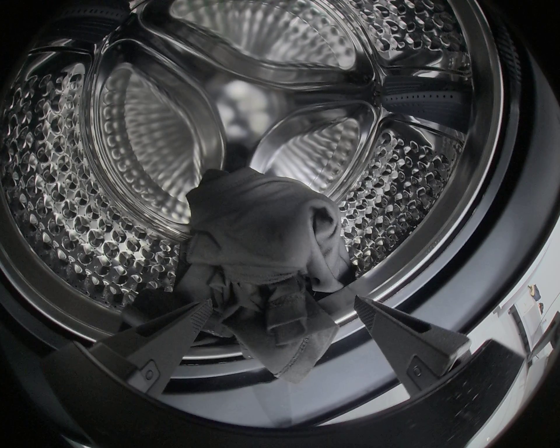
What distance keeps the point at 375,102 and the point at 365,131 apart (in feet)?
0.208

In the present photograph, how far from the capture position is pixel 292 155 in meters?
0.234

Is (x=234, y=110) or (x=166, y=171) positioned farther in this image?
(x=166, y=171)

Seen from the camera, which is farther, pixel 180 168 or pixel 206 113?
pixel 180 168

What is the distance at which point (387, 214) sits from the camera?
23.4cm

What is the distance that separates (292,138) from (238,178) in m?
0.121

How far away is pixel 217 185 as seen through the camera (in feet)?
0.466

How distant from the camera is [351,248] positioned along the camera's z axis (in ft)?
0.909

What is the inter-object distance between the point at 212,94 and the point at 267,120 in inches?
3.01

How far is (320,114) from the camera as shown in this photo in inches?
8.01

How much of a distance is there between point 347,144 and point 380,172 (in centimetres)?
8.6

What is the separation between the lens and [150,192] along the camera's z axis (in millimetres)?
200

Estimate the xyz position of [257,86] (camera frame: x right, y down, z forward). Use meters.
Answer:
(-0.026, -0.168, 0.144)

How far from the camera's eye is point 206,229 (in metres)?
0.121

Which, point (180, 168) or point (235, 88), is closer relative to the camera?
point (235, 88)

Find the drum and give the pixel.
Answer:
(58, 204)

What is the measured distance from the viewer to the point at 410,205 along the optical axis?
0.200 m

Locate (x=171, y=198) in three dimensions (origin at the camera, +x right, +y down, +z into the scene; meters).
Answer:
(-0.182, -0.043, 0.223)
